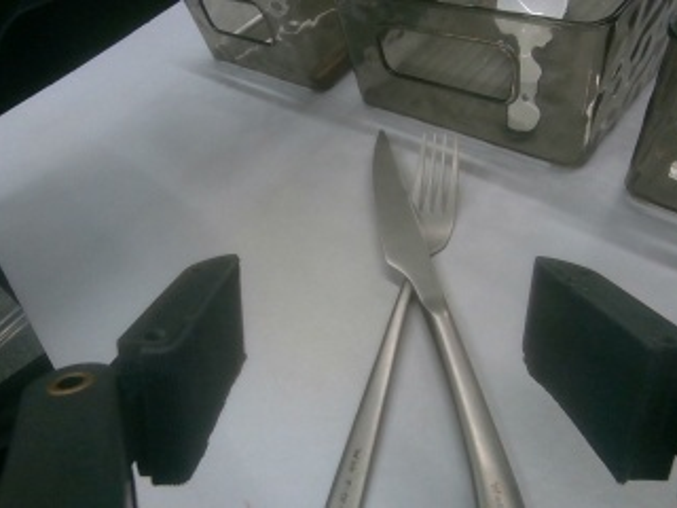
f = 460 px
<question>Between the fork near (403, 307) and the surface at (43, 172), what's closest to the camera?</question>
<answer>the fork near (403, 307)</answer>
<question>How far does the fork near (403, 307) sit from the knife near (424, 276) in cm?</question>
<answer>1.8 centimetres</answer>
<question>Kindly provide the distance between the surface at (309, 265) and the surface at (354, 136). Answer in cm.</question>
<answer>10.1 centimetres</answer>
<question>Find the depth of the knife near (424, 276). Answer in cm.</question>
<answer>20.9 centimetres</answer>
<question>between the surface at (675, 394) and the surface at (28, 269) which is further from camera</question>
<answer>the surface at (28, 269)</answer>
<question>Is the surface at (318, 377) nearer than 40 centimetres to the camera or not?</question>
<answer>yep</answer>
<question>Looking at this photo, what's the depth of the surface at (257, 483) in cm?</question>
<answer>17.9 centimetres</answer>
